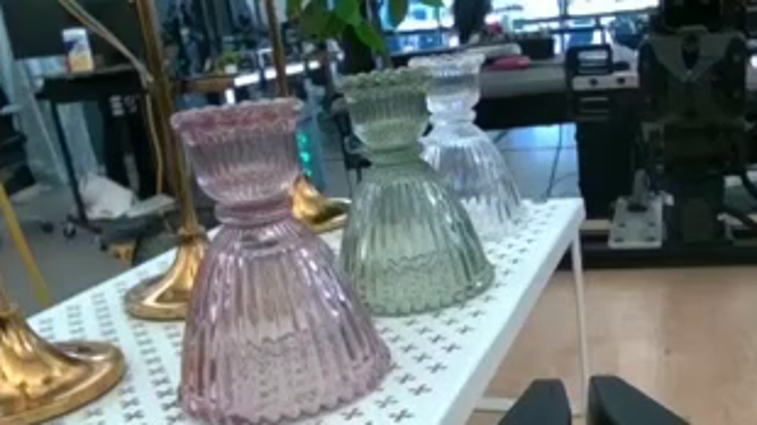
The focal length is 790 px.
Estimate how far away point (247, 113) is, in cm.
22.7
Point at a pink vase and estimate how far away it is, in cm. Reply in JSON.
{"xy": [284, 348], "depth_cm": 23.4}
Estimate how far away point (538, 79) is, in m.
1.130
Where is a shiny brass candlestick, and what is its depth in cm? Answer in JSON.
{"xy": [30, 379], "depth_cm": 25.3}
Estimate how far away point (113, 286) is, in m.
0.384
